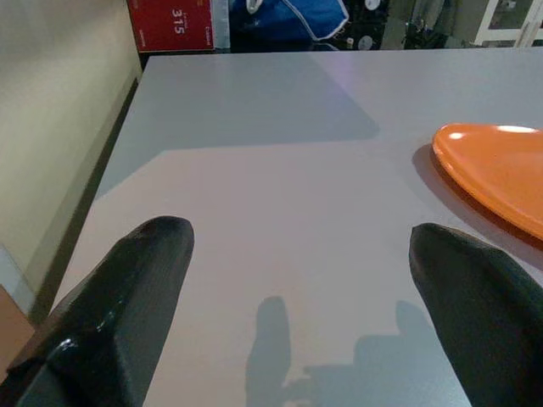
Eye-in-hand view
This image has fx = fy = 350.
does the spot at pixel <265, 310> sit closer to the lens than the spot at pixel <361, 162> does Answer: yes
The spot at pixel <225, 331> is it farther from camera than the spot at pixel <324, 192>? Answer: no
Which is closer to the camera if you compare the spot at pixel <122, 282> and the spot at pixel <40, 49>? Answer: the spot at pixel <122, 282>
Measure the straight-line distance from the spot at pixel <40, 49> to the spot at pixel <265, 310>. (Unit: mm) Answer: 313 mm
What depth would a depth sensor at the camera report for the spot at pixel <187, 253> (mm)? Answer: 96 mm
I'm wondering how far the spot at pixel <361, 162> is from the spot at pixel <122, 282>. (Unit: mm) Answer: 311 mm
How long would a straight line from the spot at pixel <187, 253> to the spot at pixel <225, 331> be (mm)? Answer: 114 mm
